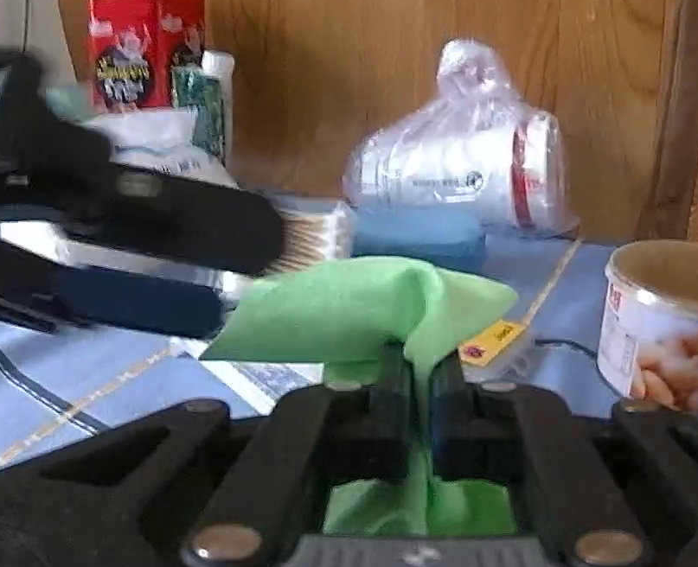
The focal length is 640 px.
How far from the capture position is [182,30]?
1.795 feet

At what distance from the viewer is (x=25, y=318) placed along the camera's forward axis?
0.18 m

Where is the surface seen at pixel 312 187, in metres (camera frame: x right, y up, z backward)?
(-0.037, 0.097, -0.646)

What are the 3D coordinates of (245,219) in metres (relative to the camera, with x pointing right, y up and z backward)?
(-0.020, 0.012, -0.123)

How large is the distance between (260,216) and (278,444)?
0.06 metres

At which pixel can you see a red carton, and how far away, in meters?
(143,48), 0.526 meters

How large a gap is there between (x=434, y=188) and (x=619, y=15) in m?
0.21

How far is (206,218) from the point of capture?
121 millimetres

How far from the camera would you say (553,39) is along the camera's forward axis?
19.33 inches

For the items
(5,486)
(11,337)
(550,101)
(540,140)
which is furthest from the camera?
(550,101)

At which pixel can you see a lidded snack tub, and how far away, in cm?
(688, 325), 24.5 cm

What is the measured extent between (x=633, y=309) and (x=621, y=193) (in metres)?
0.27

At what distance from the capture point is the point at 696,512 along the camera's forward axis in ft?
0.19

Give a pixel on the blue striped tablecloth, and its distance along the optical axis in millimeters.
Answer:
[0,392], 287 millimeters

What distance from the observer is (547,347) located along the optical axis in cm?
32.2

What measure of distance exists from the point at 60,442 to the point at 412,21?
453 millimetres

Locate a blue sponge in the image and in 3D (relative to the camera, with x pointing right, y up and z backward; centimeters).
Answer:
[417,233], at (4.2, 3.0, -39.3)

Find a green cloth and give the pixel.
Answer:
(365, 311)

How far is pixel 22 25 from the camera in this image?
763 millimetres

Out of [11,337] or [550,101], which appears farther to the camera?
[550,101]

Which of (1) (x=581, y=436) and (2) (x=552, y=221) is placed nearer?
(1) (x=581, y=436)

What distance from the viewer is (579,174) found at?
515mm
